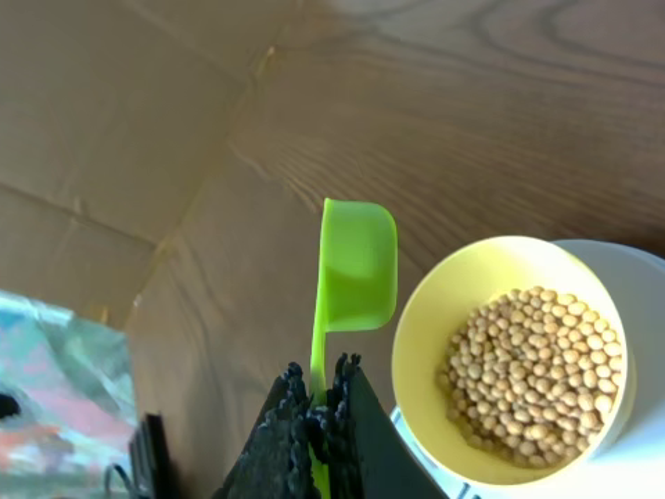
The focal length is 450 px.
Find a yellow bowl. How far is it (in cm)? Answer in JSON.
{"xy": [510, 262], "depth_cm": 24.0}
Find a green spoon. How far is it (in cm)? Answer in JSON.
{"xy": [347, 283], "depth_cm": 12.0}
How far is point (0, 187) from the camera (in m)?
0.785
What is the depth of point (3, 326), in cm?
88.3
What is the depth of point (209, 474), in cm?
50.5
